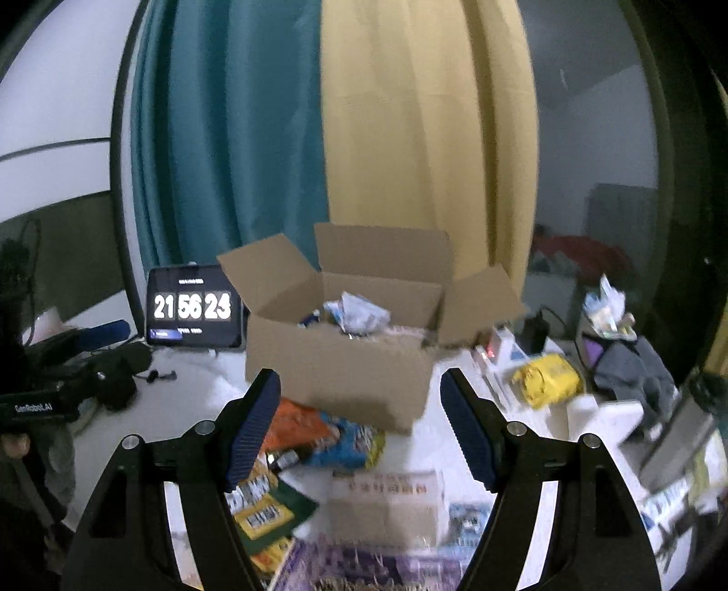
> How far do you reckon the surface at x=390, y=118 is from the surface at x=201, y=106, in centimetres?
Just about 39.9 centimetres.
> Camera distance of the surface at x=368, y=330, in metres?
About 0.536 metres.
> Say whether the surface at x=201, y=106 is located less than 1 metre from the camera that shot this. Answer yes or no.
Yes.
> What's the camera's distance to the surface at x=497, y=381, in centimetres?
Around 41.6 centimetres.
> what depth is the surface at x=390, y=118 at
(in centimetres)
Maybe 39.6 centimetres.
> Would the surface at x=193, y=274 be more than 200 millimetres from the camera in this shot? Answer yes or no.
Yes.
